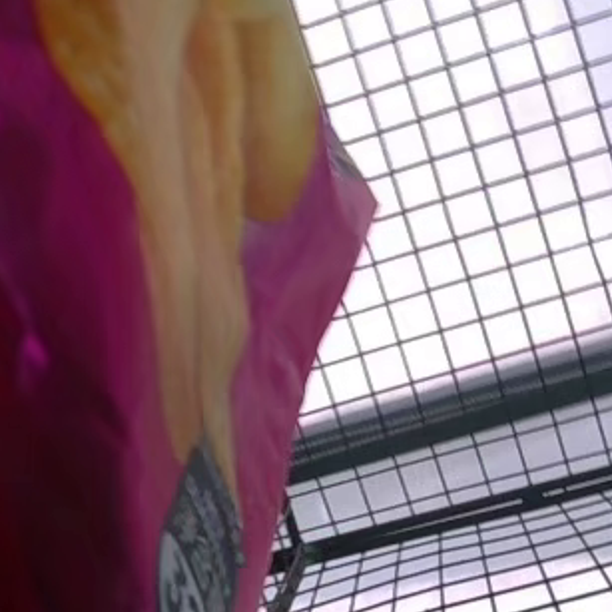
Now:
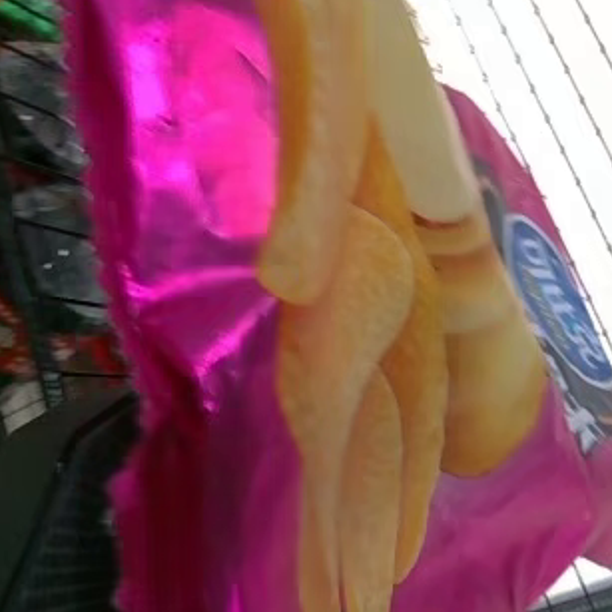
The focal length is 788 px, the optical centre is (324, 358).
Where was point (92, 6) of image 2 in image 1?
moved
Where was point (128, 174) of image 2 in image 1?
moved
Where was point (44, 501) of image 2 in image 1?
on the gripper
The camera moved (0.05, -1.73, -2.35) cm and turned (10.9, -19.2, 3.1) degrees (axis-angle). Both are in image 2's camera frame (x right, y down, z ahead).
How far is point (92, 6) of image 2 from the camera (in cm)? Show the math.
In image 1: it moved, so can't triangulate
Estimated depth ≈ 8.0 cm
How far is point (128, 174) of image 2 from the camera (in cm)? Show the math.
In image 1: it moved, so can't triangulate
Estimated depth ≈ 7.6 cm
